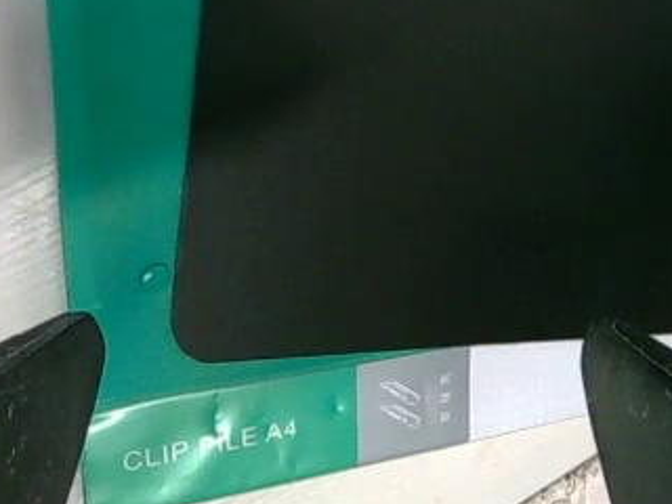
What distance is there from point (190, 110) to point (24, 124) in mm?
40

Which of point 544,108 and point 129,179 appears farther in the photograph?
point 544,108

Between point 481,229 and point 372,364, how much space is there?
5.5 centimetres

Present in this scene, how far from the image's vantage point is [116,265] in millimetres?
218

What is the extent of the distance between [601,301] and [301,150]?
0.134 metres

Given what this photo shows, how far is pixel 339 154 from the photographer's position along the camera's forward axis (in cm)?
22.9

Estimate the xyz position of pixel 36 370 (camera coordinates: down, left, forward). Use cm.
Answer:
(1.8, 4.5, 12.5)

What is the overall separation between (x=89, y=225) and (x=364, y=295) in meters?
0.084

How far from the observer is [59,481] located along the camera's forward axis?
13.5 centimetres

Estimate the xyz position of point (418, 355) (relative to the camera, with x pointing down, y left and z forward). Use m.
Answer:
(0.034, -0.027, 0.268)

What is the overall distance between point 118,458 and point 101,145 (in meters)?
0.091

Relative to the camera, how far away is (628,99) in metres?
0.262

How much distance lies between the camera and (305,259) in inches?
9.36

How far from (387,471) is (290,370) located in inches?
2.85

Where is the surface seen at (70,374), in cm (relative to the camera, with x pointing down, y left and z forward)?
(2.0, 4.4, 13.8)

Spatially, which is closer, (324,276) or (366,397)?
(324,276)

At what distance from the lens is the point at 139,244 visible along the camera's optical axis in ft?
0.715

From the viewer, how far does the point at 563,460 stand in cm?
33.4

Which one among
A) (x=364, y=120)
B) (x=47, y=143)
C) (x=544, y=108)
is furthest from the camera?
(x=544, y=108)

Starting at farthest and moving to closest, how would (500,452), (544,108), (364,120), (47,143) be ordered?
1. (500,452)
2. (544,108)
3. (364,120)
4. (47,143)

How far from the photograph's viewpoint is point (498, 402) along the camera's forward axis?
0.287 meters

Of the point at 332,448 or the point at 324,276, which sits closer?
the point at 324,276

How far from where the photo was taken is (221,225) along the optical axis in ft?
0.738
